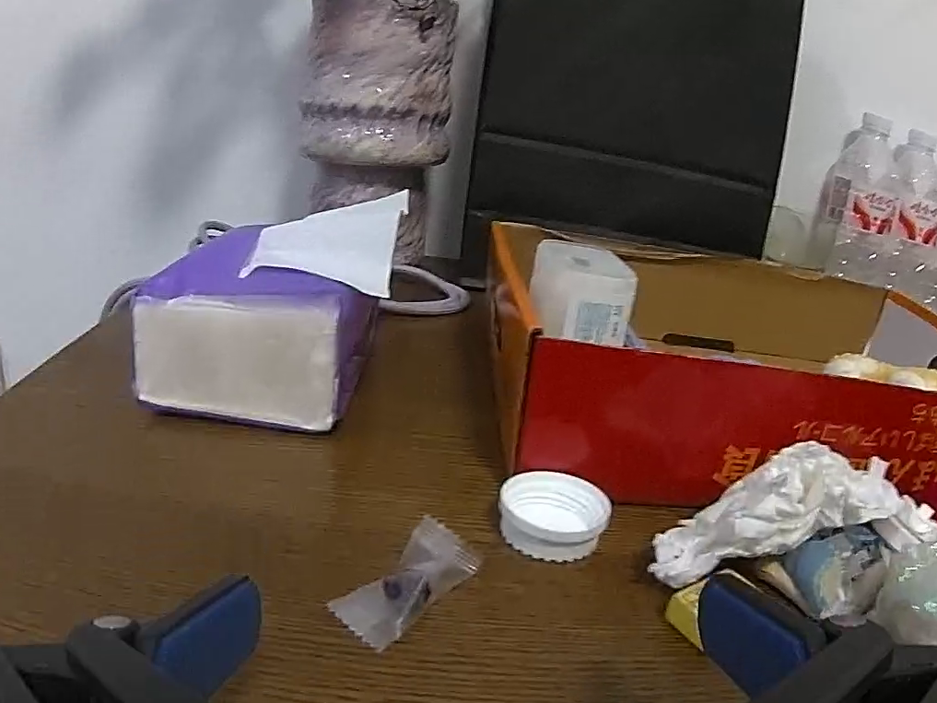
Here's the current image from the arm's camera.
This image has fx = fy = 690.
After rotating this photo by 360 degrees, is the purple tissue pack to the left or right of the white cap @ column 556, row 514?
left
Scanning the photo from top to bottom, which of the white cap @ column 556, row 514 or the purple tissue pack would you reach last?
the white cap
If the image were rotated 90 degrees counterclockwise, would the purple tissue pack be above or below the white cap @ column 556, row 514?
below
